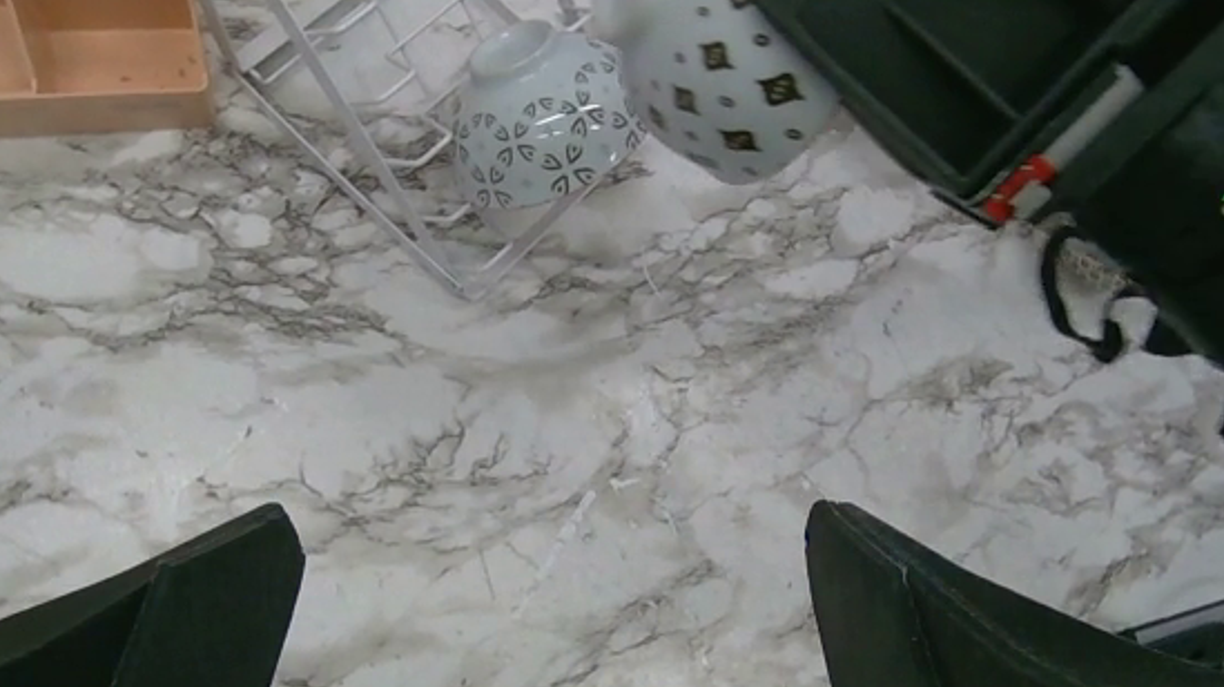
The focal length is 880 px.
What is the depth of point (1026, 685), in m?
0.073
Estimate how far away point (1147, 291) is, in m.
0.275
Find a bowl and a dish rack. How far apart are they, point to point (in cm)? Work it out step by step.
Bowl: at (545, 126), depth ≈ 42.4 cm
Dish rack: at (360, 21), depth ≈ 54.1 cm
Offset in the image plane ≈ 16.1 cm
Depth offset = 54.1 - 42.4 = 11.7 cm
Distance = sqrt(offset in the image plane^2 + depth offset^2) = sqrt(16.1^2 + 11.7^2) = 19.9 cm
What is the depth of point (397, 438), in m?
0.509
